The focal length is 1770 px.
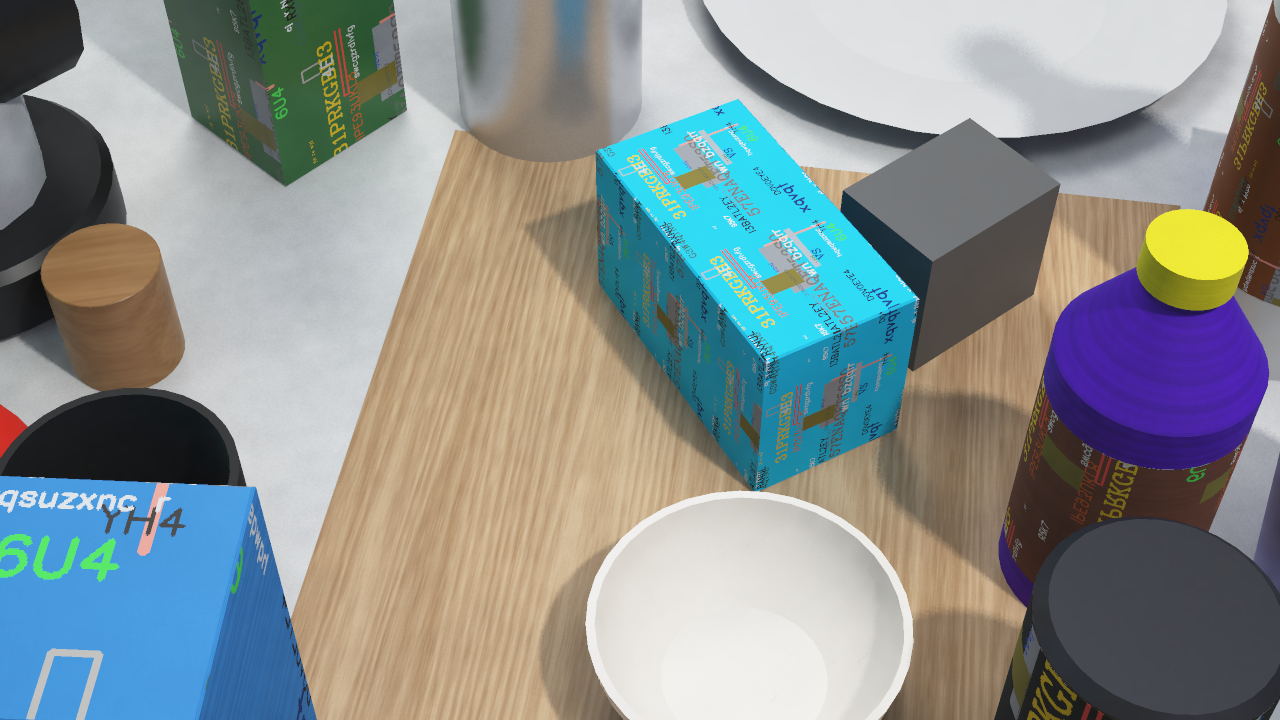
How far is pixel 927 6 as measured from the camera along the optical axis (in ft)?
2.83

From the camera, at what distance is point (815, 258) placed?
0.65 m

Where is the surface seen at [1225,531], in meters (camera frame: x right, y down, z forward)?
(0.217, 0.064, 0.658)

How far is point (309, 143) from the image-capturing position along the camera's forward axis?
2.546 ft

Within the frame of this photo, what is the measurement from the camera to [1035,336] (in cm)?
72.2

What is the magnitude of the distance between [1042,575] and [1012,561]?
0.12 m

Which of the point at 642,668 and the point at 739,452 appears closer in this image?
the point at 642,668

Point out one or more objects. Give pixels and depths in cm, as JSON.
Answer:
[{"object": "box", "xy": [752, 292], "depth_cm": 63.4}, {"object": "cylinder", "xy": [114, 306], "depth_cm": 66.6}]

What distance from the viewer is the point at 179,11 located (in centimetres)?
75.6

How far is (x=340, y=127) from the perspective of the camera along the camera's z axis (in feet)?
2.58

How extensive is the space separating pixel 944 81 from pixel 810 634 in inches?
12.34

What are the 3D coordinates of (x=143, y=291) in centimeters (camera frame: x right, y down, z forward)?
(-18.8, -2.6, 67.1)

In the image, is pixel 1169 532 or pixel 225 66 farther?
pixel 225 66

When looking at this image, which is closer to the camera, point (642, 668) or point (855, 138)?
point (642, 668)

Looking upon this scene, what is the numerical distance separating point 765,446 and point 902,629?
96 millimetres

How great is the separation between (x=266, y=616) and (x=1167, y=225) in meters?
0.29

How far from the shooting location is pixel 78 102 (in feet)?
2.68

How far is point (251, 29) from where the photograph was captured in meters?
0.72
